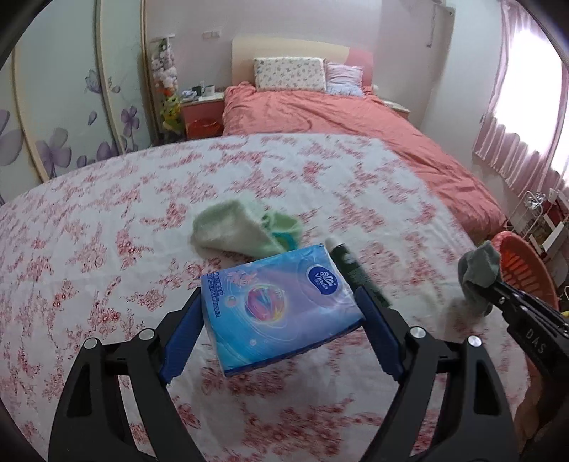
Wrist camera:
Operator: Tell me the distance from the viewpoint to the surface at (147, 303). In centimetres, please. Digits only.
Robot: 14.9
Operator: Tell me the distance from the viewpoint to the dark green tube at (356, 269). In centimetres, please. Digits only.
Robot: 17.4
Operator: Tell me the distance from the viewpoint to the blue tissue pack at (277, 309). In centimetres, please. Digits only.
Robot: 9.9
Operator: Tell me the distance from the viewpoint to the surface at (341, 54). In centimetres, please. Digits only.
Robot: 165.4
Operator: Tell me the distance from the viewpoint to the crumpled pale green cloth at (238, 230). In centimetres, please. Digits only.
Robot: 17.5
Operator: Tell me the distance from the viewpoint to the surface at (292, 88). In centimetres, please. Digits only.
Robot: 168.1
